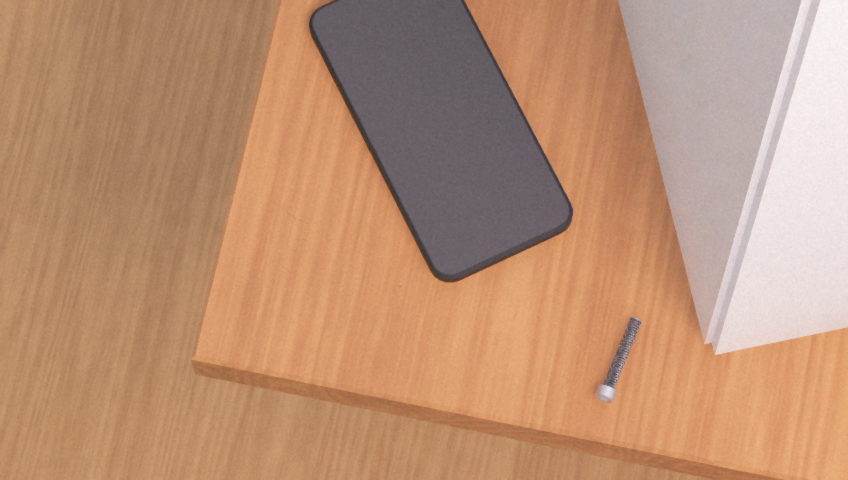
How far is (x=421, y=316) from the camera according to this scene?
1419 mm

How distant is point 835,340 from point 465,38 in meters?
0.23

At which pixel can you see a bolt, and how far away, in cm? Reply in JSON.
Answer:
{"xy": [618, 362], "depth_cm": 140.4}

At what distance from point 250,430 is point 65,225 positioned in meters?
0.20

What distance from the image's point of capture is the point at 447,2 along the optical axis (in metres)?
1.46

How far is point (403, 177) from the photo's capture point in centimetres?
143.2

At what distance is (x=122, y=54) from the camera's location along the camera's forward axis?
2.21m

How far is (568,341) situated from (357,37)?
179mm

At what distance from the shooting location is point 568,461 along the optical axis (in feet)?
6.92

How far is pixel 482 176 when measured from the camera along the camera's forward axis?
4.696 feet

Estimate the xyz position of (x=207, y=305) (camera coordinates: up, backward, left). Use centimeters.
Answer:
(-3.1, -142.2, 10.1)

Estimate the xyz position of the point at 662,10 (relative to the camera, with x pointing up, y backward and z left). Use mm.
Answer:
(100, -1333, -104)

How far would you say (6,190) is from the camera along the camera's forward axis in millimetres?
2173

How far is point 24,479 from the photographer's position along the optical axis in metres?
2.11

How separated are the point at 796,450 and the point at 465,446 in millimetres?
730
